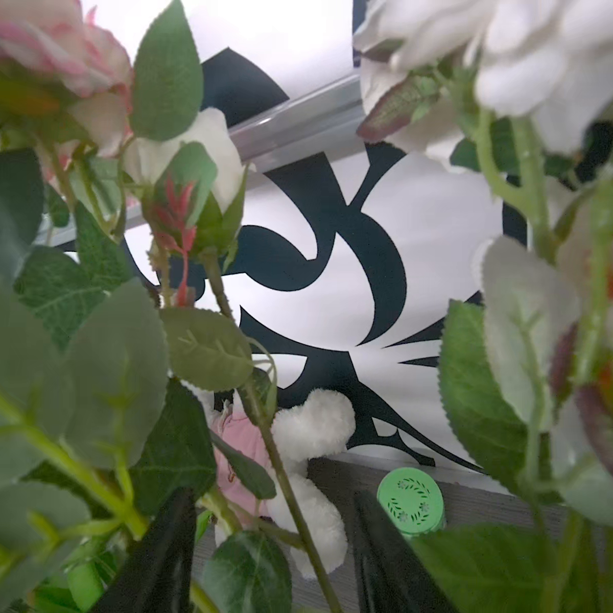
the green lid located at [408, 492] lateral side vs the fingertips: Right.
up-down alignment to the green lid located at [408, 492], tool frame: 10 inches down.
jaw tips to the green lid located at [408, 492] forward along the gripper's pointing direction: 7 inches.
